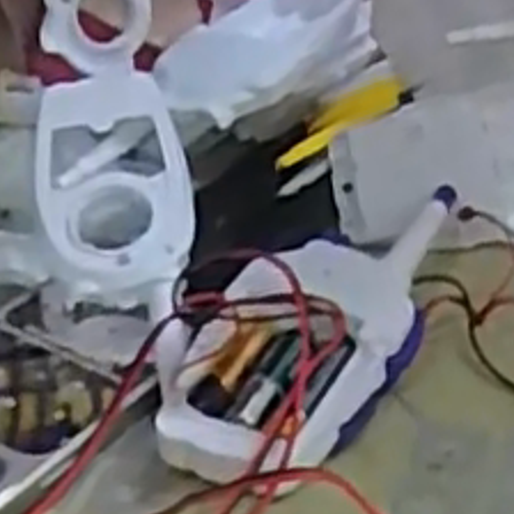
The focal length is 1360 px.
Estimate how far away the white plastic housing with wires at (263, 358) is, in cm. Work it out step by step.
Endpoints: (163, 459), (453, 187)
Real size: about 14.1 cm
Size in pixels = sqrt((453 - 163)^2 + (459 - 187)^2) = 398 px
Depth = focal length * real size / size in pixels = 1360 * 14.1 / 398 = 48.2 cm
